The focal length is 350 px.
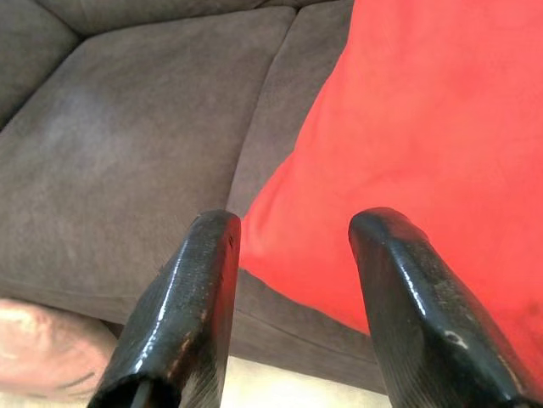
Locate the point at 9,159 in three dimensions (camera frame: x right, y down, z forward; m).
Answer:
(-0.405, -0.067, 0.521)

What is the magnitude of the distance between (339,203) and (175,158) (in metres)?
0.27

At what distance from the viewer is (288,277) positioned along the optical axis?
0.805ft

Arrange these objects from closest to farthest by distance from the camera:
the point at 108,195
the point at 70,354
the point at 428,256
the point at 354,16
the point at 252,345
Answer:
the point at 428,256
the point at 354,16
the point at 252,345
the point at 108,195
the point at 70,354

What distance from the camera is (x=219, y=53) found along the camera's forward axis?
518 mm

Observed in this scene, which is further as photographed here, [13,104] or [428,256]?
[13,104]

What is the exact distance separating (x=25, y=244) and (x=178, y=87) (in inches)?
11.68

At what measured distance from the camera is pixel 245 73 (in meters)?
0.48

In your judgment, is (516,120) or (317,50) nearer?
(516,120)

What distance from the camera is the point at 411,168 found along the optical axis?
20.4 cm

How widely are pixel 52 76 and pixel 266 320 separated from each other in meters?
0.65

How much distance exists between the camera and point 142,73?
53.6 cm

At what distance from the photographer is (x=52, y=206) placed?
0.45 metres

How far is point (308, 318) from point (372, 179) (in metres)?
0.17

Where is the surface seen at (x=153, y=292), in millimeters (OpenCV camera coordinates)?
(-22, 16, 63)

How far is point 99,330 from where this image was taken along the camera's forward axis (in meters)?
0.65

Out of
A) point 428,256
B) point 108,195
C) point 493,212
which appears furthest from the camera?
point 108,195

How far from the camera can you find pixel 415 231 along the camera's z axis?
0.08 m

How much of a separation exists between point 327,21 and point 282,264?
41.0cm

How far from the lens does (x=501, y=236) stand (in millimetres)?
178

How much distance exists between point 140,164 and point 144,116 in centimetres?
8.2

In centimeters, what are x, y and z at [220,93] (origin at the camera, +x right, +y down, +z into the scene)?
(-7.4, -15.0, 46.8)
